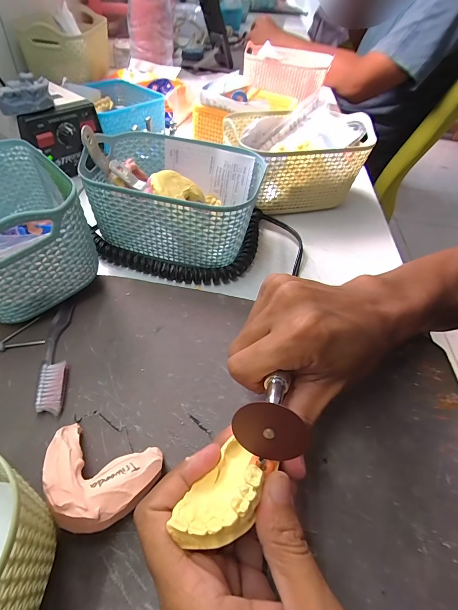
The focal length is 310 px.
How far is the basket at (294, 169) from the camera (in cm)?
39.5
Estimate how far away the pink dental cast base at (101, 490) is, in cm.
18.0
